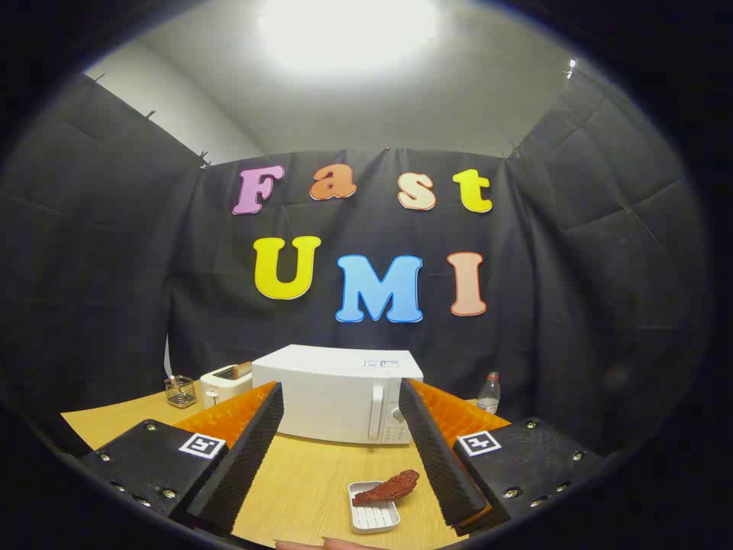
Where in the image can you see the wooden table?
[305, 481]

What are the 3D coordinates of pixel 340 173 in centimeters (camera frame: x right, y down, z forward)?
(-12.1, -58.7, 115.4)

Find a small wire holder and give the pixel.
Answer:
[180, 391]

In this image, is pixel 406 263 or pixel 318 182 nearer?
pixel 406 263

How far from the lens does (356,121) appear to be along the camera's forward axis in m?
2.392

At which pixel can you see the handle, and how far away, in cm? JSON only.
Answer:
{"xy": [377, 413], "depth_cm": 45.1}

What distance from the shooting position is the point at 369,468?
0.364m

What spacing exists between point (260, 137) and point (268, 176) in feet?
7.146

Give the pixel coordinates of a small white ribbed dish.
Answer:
[373, 515]

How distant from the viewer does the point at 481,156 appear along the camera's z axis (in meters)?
1.164

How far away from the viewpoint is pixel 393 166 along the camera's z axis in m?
1.163

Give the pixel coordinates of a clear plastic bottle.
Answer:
[489, 393]

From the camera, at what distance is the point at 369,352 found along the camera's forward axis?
0.699 m

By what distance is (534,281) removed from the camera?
0.893 metres

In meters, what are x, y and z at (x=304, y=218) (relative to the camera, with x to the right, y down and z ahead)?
(-0.277, -0.298, 1.084)

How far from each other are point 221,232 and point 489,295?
4.180 feet

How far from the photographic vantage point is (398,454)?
1.356 feet

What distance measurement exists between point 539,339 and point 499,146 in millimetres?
2908

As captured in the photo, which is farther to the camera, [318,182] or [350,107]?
[350,107]

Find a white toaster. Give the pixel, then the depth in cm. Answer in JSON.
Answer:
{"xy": [226, 383], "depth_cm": 49.9}

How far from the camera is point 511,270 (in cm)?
94.9

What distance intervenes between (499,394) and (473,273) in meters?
0.611
